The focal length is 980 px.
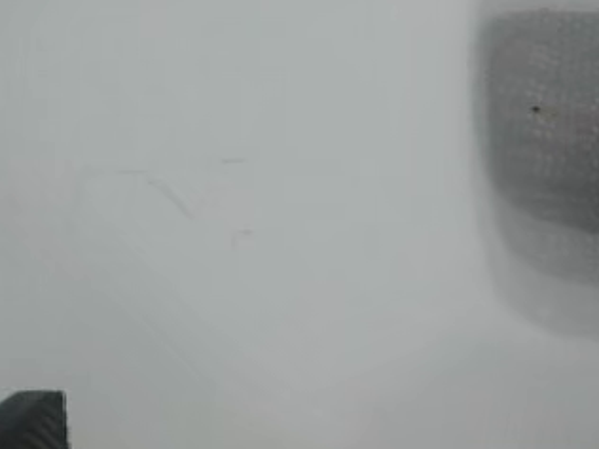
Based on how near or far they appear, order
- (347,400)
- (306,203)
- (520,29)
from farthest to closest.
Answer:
1. (520,29)
2. (306,203)
3. (347,400)

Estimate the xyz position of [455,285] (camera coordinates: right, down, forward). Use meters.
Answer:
(0.067, 0.026, 0.415)

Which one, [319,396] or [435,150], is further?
[435,150]

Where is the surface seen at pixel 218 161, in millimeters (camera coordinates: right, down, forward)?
(-37, -29, 458)

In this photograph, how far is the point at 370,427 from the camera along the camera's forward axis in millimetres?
374

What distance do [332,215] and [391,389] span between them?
3.57 inches

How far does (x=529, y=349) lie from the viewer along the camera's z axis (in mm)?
394

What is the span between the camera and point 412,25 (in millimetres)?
516

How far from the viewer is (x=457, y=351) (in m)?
0.394

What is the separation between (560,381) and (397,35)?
213mm

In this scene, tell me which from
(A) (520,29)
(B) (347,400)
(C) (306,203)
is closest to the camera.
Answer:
(B) (347,400)

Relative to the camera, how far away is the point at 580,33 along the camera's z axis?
51.3 centimetres

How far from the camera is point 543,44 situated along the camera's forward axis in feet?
1.667

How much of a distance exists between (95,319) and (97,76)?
143 millimetres

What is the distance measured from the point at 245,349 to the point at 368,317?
52 millimetres

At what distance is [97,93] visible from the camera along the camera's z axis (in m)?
0.485

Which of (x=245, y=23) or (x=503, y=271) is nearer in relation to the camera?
(x=503, y=271)

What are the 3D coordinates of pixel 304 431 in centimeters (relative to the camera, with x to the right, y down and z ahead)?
(0.2, 7.9, 37.3)

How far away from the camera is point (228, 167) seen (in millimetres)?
455

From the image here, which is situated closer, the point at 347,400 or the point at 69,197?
the point at 347,400

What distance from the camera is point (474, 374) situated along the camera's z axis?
388 mm

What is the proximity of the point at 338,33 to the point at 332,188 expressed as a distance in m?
0.106

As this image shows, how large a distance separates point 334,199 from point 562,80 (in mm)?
141
